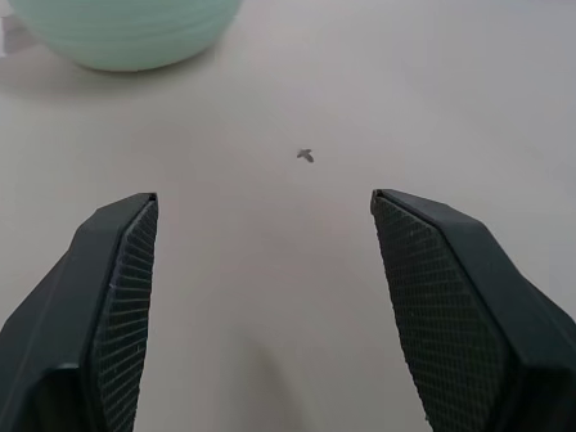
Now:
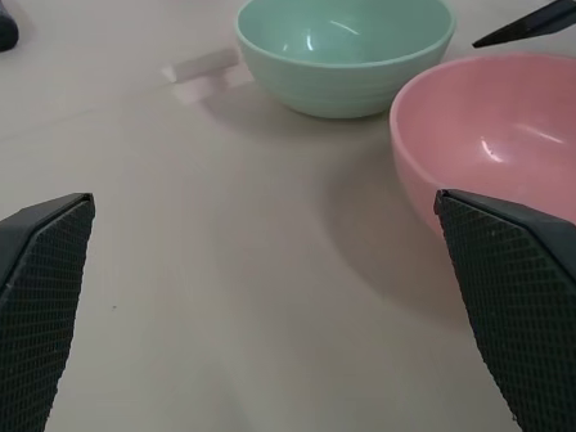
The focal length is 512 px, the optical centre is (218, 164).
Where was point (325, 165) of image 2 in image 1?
[116, 126]
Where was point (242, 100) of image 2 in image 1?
[30, 64]
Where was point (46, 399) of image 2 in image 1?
on the gripper
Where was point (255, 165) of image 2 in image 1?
[28, 135]
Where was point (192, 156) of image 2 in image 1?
out of view
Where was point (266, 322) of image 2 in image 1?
hidden
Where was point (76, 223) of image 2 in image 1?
on the gripper
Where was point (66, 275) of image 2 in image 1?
on the gripper
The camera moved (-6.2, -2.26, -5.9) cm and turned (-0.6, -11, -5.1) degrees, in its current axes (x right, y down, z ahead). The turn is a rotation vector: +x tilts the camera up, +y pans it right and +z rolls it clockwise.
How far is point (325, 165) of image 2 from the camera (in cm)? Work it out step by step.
Match in image 1: (116, 126)
Lens distortion: small
With the camera's turn undone = (116, 126) rotated by (0.6, 11, 5.1) degrees = (219, 117)
Parallax in x = 219 - 325 = -106 px
Pixels from centre = 219 - 218 = 1 px
Depth = (focal length * move right - pixels from centre * move ahead) / parallax = (512 * (-6.2) - 1 * (-5.9)) / (-106) = (-3174.4 - (-5.9)) / (-106) = -3168.5 / (-106) = 29.9 cm
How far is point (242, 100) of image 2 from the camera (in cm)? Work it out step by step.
Match in image 1: (30, 64)
Lens distortion: small
With the camera's turn undone = (30, 64) rotated by (0.6, 11, 5.1) degrees = (144, 52)
Parallax in x = 144 - 242 = -98 px
Pixels from centre = 144 - 218 = -74 px
Depth = (focal length * move right - pixels from centre * move ahead) / parallax = (512 * (-6.2) - (-74) * (-5.9)) / (-98) = (-3174.4 - 436.6) / (-98) = -3611 / (-98) = 36.8 cm
